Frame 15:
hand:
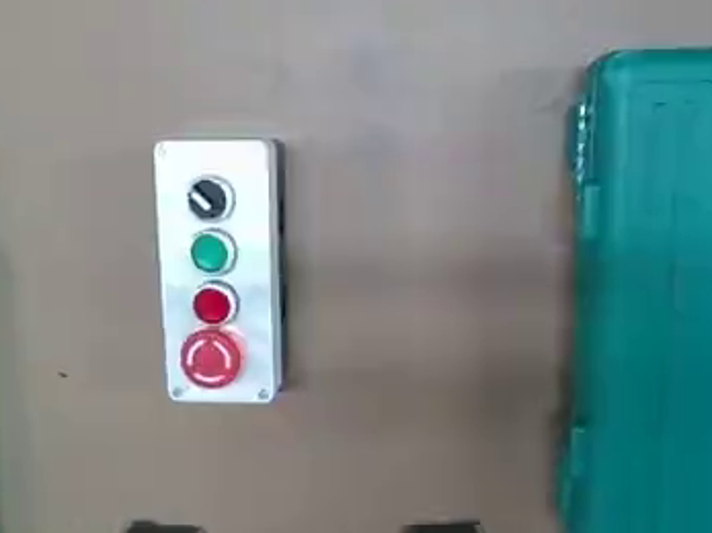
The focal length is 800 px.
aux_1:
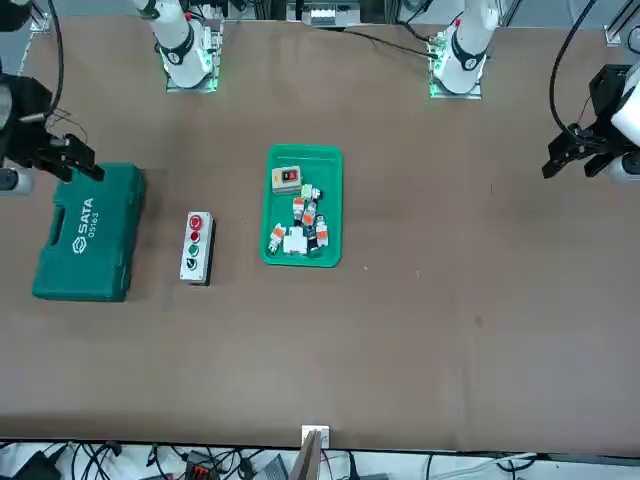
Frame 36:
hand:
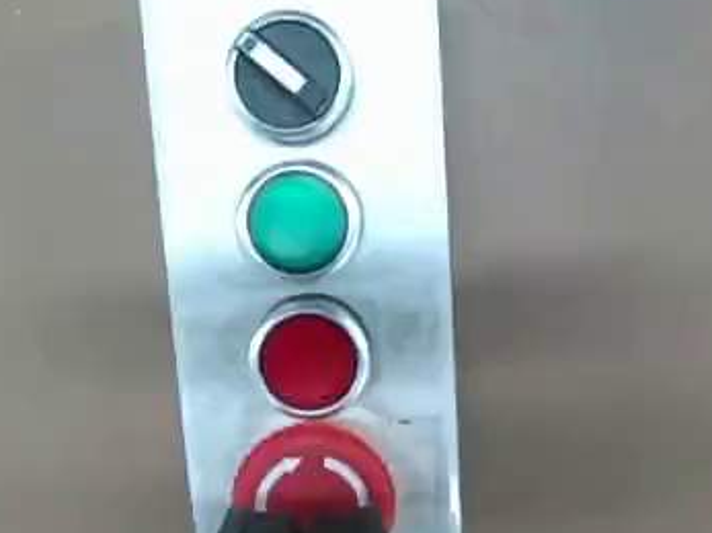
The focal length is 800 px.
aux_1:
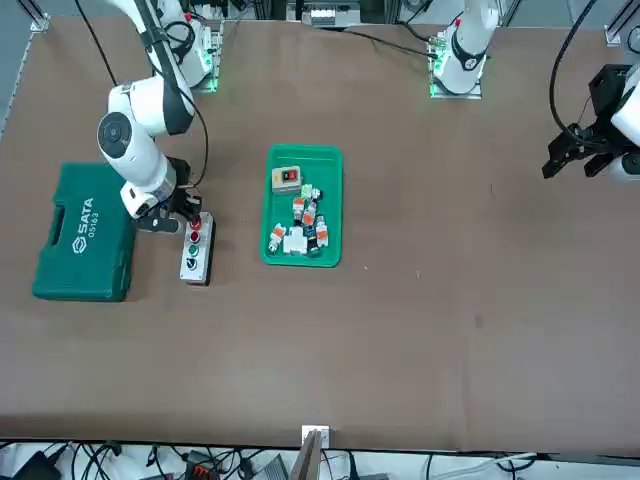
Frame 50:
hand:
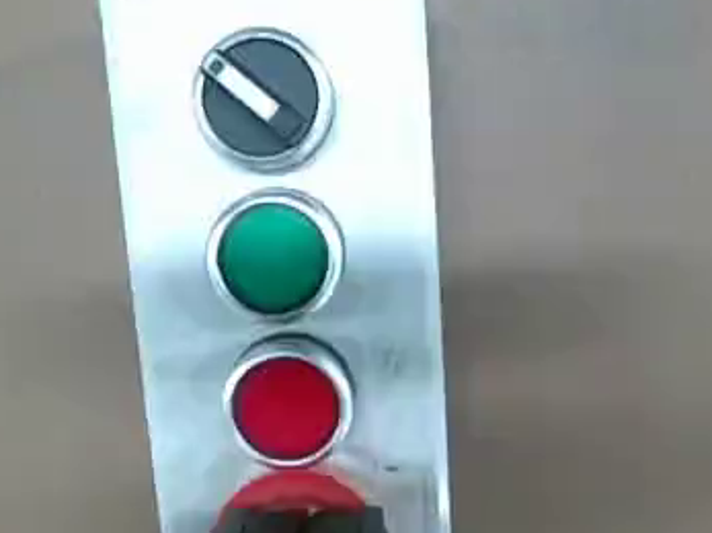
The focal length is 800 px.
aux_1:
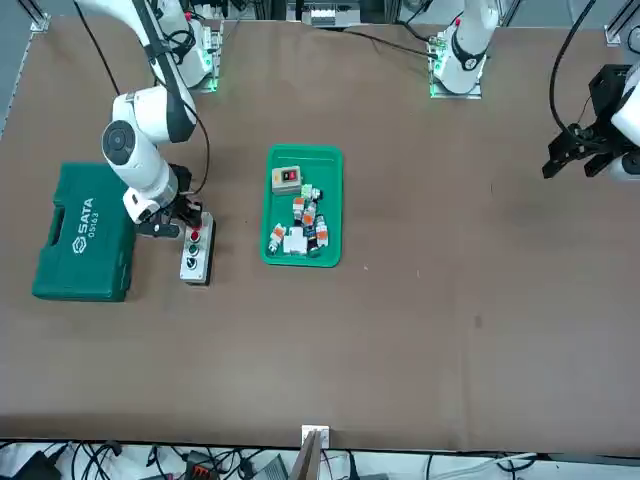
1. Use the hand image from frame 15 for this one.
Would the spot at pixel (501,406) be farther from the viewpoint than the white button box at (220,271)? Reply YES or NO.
YES
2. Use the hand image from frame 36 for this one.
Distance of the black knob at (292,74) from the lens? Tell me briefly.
Roughly 0.177 metres from the viewpoint.
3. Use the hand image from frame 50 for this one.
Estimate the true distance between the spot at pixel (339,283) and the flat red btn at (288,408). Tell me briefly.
Just about 0.030 metres.
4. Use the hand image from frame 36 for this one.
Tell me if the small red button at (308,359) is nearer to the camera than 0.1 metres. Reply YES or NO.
NO
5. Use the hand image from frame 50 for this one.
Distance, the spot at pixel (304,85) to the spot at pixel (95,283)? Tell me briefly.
That's roughly 0.120 metres.
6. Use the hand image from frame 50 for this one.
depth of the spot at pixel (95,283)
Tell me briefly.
It's roughly 0.252 metres from the lens.
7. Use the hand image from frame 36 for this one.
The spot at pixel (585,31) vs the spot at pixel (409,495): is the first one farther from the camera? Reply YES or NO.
YES
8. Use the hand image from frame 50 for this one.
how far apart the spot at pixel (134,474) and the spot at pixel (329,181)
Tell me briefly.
Roughly 0.138 metres in a straight line.
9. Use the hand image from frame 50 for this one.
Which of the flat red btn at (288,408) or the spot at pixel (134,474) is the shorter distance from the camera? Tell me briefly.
That's the flat red btn at (288,408).
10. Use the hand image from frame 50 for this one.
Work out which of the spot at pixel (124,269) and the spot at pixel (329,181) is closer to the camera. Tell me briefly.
It's the spot at pixel (329,181).
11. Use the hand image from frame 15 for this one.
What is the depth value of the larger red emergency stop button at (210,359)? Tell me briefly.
Somewhere near 0.501 metres.
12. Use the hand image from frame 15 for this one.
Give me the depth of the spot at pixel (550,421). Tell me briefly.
I'd say 0.574 metres.
